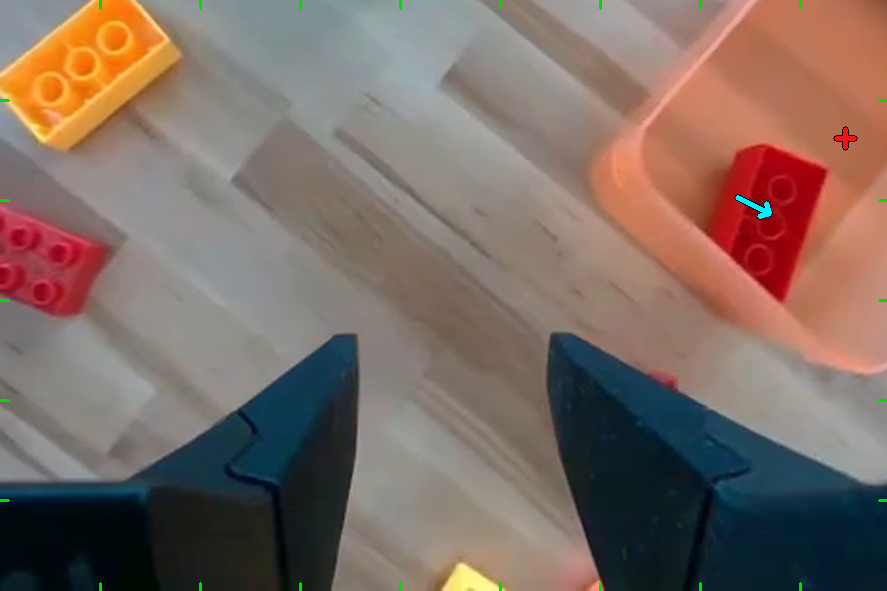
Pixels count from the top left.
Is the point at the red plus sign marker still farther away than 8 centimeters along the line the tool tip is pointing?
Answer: yes
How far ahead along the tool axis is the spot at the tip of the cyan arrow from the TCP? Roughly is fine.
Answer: 16 centimeters
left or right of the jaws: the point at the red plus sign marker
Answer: right
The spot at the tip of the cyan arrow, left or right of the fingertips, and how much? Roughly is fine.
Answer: right 15 centimeters
